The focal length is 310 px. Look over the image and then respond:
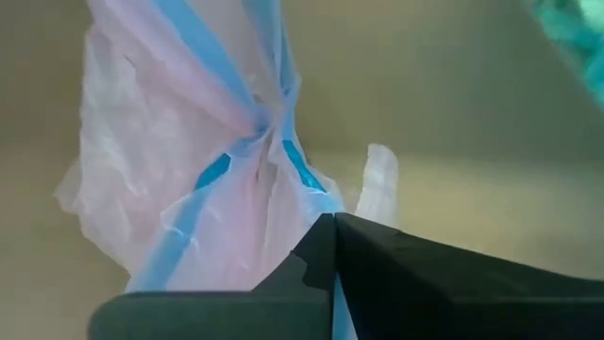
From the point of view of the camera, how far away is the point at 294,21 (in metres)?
0.286

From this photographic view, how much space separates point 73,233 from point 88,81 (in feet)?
0.409

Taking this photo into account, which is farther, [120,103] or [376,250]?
[120,103]

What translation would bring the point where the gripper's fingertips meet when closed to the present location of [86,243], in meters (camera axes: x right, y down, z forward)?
(-0.189, 0.040, 0.140)

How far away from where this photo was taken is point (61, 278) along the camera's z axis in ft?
0.809

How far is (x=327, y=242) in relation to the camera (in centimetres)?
8.1

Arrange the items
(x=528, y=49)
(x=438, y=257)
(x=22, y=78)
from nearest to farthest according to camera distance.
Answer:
1. (x=438, y=257)
2. (x=22, y=78)
3. (x=528, y=49)

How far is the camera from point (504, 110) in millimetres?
305

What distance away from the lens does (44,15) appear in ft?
0.796

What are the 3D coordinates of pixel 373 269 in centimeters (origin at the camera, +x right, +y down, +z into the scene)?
(1.5, 2.1, 6.5)

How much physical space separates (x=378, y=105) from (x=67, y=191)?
11.25 inches

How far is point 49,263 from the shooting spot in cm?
24.5

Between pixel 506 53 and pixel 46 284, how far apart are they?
465mm

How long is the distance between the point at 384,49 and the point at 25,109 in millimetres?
321

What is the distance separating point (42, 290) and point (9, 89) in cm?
16.2

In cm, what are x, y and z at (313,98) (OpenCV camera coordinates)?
(1.0, -6.9, 29.0)

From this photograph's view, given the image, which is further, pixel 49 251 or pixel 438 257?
pixel 49 251

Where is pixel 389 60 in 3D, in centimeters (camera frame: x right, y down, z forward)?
(8.8, -11.3, 31.0)

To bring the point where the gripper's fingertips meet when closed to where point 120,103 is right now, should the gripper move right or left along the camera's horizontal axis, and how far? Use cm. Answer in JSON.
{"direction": "left", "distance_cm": 15.8}

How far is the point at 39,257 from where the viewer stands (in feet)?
0.798

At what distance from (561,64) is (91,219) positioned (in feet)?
1.489

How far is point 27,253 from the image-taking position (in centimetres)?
24.1

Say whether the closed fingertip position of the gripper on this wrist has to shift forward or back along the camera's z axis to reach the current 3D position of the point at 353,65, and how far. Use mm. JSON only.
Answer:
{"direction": "forward", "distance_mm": 196}

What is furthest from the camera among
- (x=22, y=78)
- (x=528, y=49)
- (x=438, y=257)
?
(x=528, y=49)

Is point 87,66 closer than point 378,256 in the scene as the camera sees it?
No

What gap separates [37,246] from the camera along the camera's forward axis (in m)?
0.243

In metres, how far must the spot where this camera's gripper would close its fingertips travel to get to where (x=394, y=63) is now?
0.253
